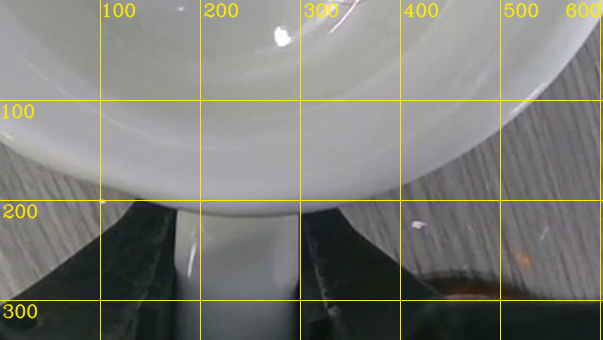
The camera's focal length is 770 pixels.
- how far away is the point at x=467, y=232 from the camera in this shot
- 199 millimetres
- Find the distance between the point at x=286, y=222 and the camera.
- 108 millimetres
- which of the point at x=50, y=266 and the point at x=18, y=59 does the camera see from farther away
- The point at x=50, y=266
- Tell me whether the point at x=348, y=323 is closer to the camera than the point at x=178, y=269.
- Yes
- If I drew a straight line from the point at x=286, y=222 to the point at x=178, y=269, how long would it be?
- 18 millimetres
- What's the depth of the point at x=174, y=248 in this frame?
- 101 millimetres
